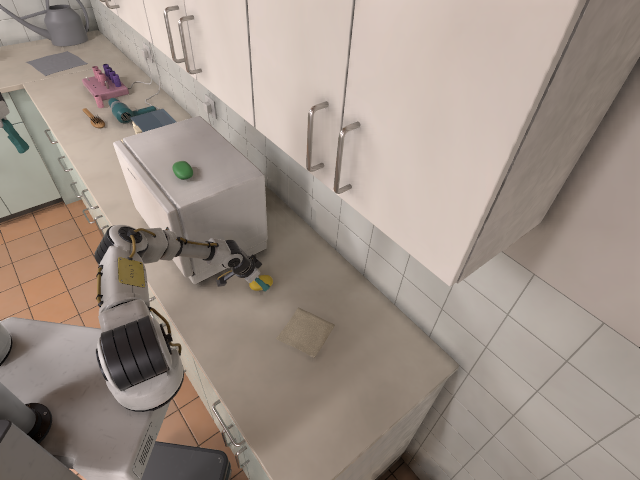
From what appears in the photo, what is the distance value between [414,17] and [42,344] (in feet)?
2.981

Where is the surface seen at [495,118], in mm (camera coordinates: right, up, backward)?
(208, 144, -488)

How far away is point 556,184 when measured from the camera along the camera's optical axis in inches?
27.89

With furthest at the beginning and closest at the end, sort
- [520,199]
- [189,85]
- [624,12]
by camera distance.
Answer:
[189,85]
[520,199]
[624,12]

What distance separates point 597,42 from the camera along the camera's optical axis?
1.490 ft

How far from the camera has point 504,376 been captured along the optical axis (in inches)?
42.36

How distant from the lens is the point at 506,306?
970mm

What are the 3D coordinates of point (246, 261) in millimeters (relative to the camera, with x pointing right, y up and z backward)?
(-211, -62, -1183)

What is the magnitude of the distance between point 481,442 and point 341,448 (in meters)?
0.532

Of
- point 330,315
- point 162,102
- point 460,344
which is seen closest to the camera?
point 460,344

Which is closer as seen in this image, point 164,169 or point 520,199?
point 520,199

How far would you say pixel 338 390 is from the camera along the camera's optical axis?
1126 mm

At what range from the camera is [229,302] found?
1.310m

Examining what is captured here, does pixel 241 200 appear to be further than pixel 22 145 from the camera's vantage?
Yes

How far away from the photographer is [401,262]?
1.222 meters

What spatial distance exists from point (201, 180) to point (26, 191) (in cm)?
207.5

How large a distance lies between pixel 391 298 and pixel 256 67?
819 mm

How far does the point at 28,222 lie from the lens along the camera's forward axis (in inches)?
106.39

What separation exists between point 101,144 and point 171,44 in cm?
100.5

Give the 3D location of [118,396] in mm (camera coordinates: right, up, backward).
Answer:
(-352, -274, -720)

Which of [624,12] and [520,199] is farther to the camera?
[520,199]

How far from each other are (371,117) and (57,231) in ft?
8.801

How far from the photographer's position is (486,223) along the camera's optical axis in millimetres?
589
